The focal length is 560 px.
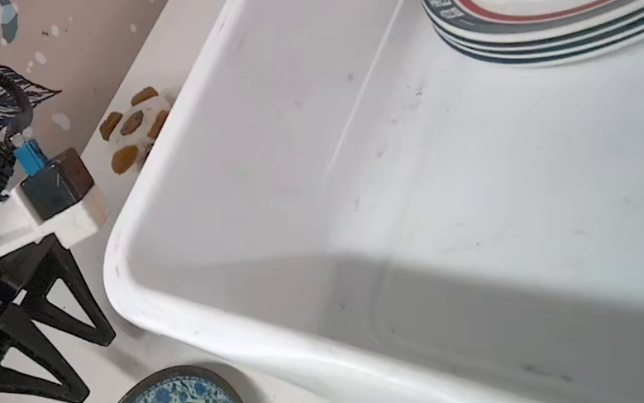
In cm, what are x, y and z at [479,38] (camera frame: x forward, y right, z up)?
(37.0, 8.2, 8.5)

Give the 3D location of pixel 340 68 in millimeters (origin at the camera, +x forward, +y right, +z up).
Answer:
(376, 6, 76)

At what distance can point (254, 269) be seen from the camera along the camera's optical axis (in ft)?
1.029

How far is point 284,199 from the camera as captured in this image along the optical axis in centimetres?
33.7

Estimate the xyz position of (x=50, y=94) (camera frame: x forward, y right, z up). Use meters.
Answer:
(0.675, -0.349, 0.132)

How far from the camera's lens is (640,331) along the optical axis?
0.279 m

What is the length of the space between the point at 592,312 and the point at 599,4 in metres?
0.156

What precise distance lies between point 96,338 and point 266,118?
197 millimetres

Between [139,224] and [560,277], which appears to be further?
[560,277]

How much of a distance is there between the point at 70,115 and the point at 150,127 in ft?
0.788

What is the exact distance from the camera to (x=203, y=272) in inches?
11.14

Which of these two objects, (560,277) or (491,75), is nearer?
(560,277)

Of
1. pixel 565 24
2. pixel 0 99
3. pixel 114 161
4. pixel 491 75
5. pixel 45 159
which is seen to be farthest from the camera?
pixel 0 99

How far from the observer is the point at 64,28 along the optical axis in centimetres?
68.7

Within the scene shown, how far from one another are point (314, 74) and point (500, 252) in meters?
0.140

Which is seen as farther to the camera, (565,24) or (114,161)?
(114,161)

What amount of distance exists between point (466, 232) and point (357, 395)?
18.7 cm

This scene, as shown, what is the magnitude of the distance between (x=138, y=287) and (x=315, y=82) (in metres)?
0.177

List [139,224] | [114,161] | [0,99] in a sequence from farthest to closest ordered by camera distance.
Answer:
[0,99]
[114,161]
[139,224]

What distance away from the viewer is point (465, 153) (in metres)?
0.370

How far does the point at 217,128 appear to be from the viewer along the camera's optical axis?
0.294m

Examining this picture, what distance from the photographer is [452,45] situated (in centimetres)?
39.3

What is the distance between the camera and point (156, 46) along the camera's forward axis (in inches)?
26.82
